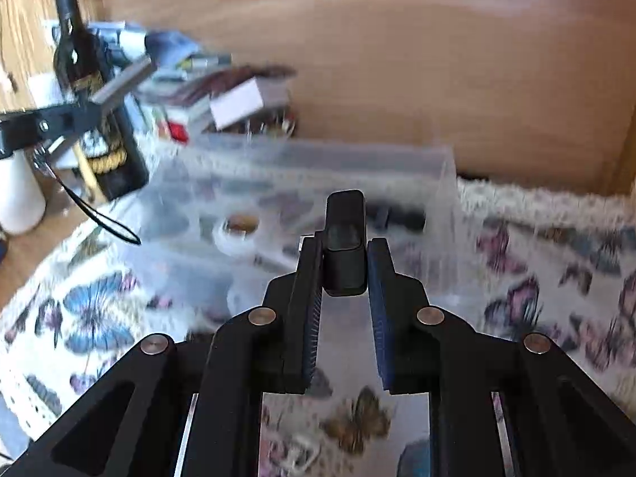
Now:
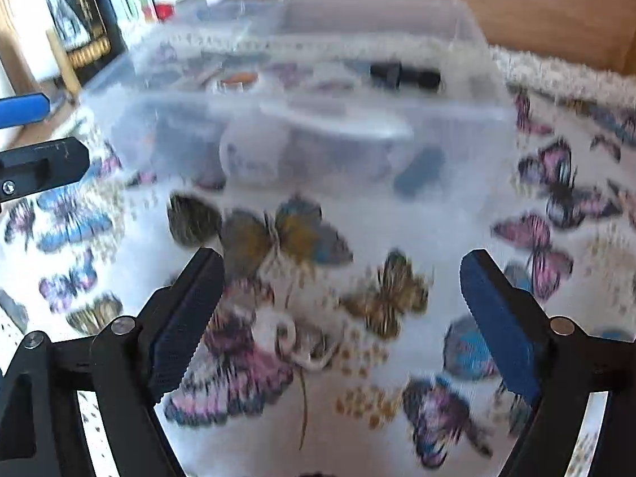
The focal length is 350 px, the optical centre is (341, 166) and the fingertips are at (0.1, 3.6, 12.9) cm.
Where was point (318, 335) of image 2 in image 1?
[301, 449]
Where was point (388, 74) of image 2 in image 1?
[378, 214]
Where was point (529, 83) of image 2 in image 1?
[511, 216]
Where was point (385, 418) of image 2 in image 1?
out of view
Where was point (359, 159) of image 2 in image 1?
[344, 309]
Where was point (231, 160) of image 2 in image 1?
[236, 306]
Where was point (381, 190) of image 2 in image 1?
[361, 336]
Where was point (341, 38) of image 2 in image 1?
[339, 172]
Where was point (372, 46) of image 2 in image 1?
[367, 179]
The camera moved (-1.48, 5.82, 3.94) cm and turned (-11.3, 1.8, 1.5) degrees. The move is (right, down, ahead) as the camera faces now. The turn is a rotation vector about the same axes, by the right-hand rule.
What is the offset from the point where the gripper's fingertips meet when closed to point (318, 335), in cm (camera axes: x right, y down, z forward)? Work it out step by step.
In image 1: (301, 449)
Lens distortion: too large to triangulate
Depth: about 14.9 cm
Right of the camera: about -1.1 cm
Down from the camera: about 7.9 cm
From the fingertips = (right, down, depth) - fingertips = (-1.1, 7.9, 14.9) - (0.1, 3.6, 12.9) = (-1.2, 4.3, 2.0) cm
Between the fingers? no
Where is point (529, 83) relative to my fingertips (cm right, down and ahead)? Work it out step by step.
In image 1: (511, 216)
Lens distortion: too large to triangulate
Depth: about 28.9 cm
Right of the camera: about 17.7 cm
Down from the camera: about -7.8 cm
From the fingertips = (right, down, depth) - fingertips = (17.7, -7.8, 28.9) - (0.1, 3.6, 12.9) = (17.6, -11.4, 16.0) cm
Between the fingers? no
